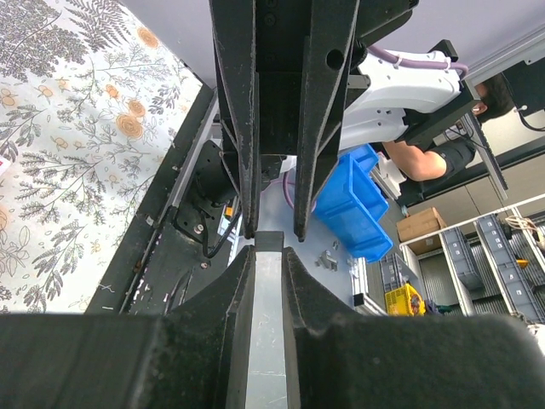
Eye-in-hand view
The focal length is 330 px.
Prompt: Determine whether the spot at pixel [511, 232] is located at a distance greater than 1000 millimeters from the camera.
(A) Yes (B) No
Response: (A) Yes

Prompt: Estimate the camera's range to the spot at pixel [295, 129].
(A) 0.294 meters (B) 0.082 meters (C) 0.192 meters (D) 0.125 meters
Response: (C) 0.192 meters

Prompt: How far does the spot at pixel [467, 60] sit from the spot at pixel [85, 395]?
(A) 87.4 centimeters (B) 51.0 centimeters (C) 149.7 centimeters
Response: (A) 87.4 centimeters

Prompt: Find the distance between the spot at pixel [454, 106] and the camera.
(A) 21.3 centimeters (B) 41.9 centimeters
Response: (B) 41.9 centimeters

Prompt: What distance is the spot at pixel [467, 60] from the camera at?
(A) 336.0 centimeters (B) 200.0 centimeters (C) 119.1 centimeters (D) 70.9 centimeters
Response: (D) 70.9 centimeters

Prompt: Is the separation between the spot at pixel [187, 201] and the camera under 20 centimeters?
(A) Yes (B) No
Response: (B) No

